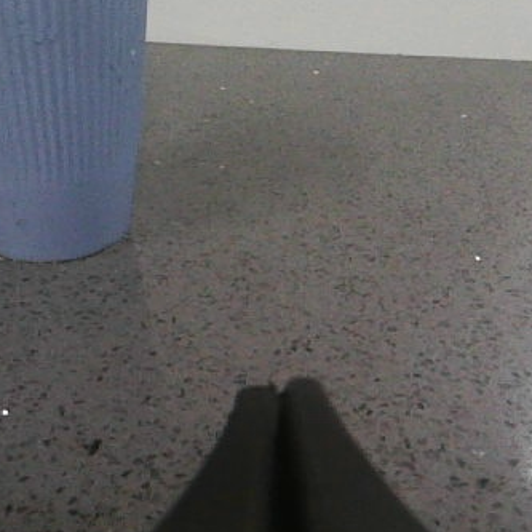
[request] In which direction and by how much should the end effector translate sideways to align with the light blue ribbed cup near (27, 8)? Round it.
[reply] left by 3 inches
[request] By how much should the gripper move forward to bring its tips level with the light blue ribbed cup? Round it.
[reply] approx. 5 inches
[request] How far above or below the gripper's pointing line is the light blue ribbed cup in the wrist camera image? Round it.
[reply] up by 2 inches
